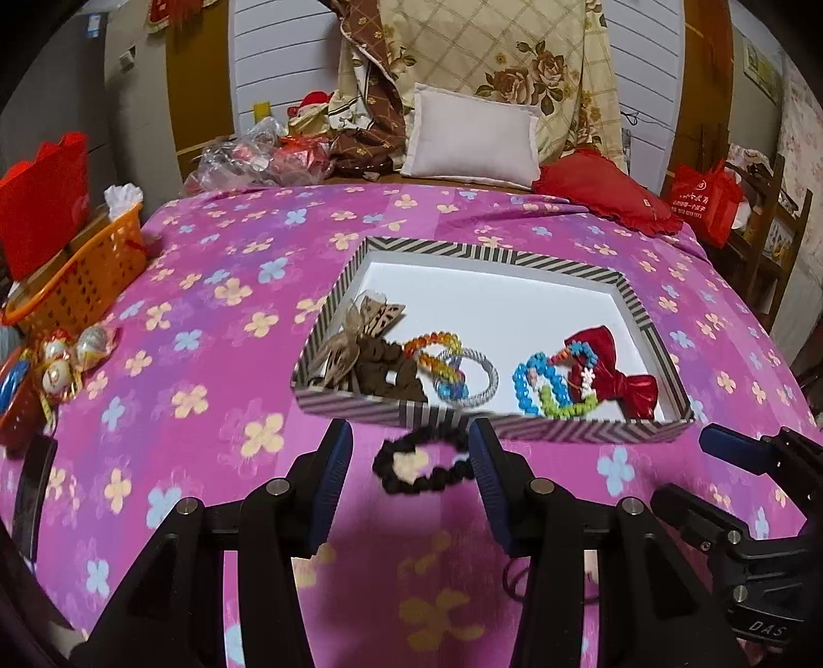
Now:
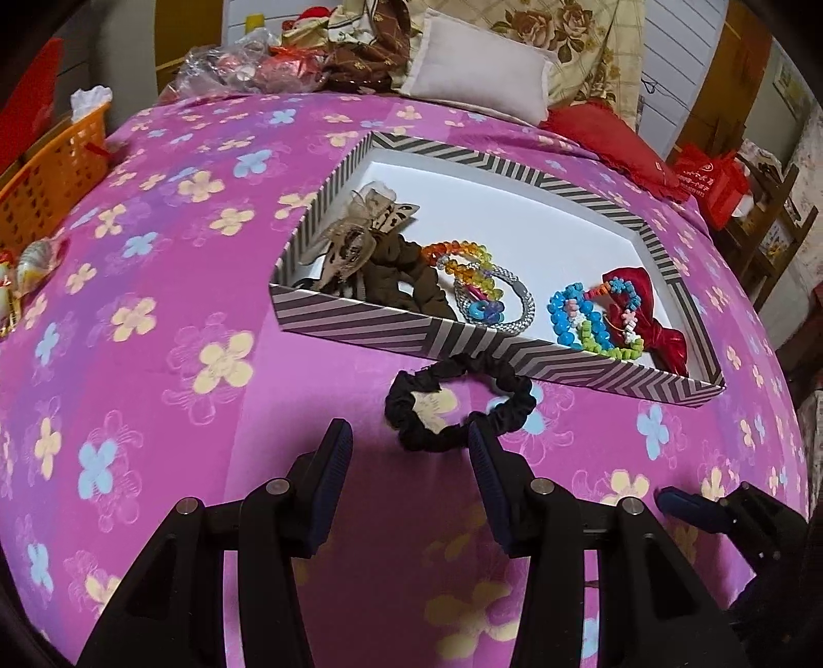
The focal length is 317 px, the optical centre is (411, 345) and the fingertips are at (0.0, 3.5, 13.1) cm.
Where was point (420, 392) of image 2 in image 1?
[401, 452]
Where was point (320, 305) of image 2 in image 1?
[326, 397]
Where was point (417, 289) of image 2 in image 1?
[398, 378]
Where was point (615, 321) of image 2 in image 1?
[576, 379]
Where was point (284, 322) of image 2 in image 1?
[303, 408]
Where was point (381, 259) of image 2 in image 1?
[369, 359]
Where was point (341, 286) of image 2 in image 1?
[337, 385]
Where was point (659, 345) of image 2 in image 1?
[623, 393]
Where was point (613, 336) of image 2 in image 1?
[572, 393]
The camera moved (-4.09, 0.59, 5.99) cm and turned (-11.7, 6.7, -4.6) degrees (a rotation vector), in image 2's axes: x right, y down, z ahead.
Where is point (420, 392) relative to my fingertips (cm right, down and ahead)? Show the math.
Same point in image 1: (401, 452)
Lens distortion: small
With the camera's turn undone = (401, 452) rotated by (11.7, -6.7, 4.6) degrees = (359, 382)
Shift in x = 359 - 420 = -61 px
Pixels from centre = 359 - 411 = -52 px
Depth = (focal length · move right - pixels from centre · move ahead) / shift = (317 · (-4.09) - (-52) · 5.99) / (-61) = (-1296.53 - (-311.48)) / (-61) = -985.05 / (-61) = 16.1 cm
Right of the camera = (x - centre x) · depth / focal length = (420 - 411) · 16.1 / 317 = 0.5 cm
Down from the camera = (y - centre y) · depth / focal length = (392 - 345) · 16.1 / 317 = 2.4 cm
From the fingertips = (right, down, depth) - fingertips = (0.5, 2.4, 16.1) - (0.0, 3.5, 13.1) = (0.5, -1.1, 3.0) cm
Would the fingertips close on that exact spot? no
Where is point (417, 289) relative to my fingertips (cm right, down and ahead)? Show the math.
Same point in image 1: (398, 378)
Lens distortion: small
With the camera's turn undone = (398, 378) rotated by (11.7, -6.7, 4.6) degrees = (360, 310)
Shift in x = 360 - 417 = -57 px
Pixels from centre = 360 - 411 = -51 px
Depth = (focal length · move right - pixels from centre · move ahead) / shift = (317 · (-4.09) - (-51) · 5.99) / (-57) = (-1296.53 - (-305.49)) / (-57) = -991.04 / (-57) = 17.4 cm
Right of the camera = (x - centre x) · depth / focal length = (417 - 411) · 17.4 / 317 = 0.3 cm
Down from the camera = (y - centre y) · depth / focal length = (289 - 345) · 17.4 / 317 = -3.1 cm
From the fingertips = (right, down, depth) - fingertips = (0.3, -3.1, 17.4) - (0.0, 3.5, 13.1) = (0.3, -6.6, 4.3) cm
Would the fingertips close on that exact spot? no
